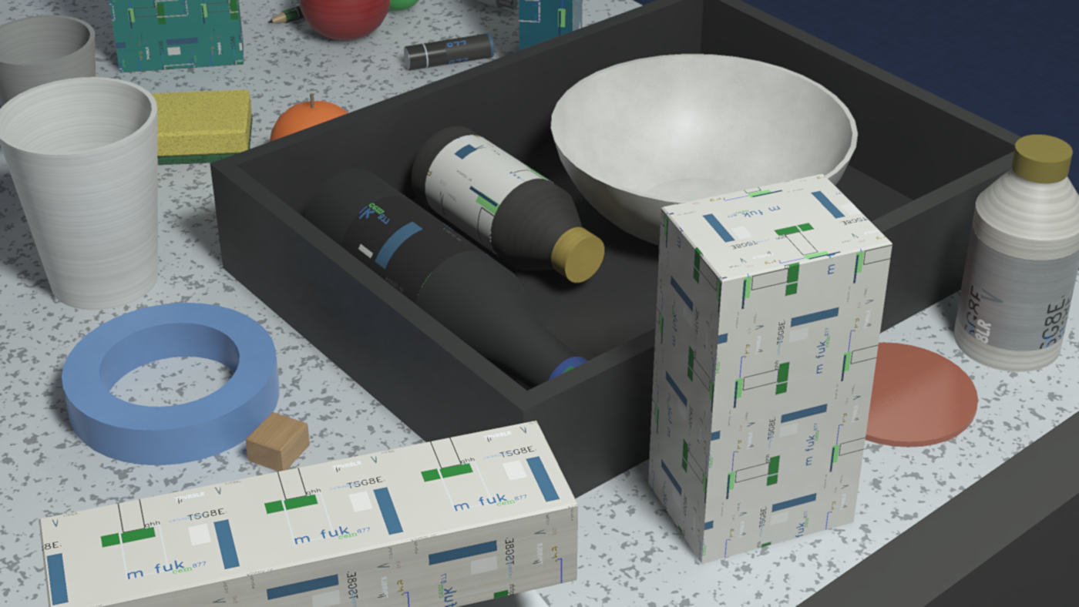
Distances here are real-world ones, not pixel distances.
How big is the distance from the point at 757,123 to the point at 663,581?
404 millimetres

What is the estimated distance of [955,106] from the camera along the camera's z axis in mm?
1094

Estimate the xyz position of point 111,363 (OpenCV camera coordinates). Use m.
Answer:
(-0.239, 0.033, 0.977)

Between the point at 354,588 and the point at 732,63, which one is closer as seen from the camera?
the point at 354,588

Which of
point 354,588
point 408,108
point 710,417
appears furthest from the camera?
point 408,108

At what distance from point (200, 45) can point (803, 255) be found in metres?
0.645

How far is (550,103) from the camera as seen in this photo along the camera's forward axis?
1182 mm

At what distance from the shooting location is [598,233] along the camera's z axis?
43.58 inches

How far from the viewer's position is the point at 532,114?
3.857 ft

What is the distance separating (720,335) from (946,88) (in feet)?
6.086

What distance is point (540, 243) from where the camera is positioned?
1.035 meters

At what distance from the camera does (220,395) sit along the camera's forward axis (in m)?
0.938

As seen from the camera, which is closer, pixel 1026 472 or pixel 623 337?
pixel 1026 472

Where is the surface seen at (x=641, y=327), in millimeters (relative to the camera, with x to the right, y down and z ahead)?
(60, 14, 1024)

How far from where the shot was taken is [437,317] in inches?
37.94

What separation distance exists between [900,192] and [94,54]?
537 mm

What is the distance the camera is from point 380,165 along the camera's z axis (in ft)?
3.638
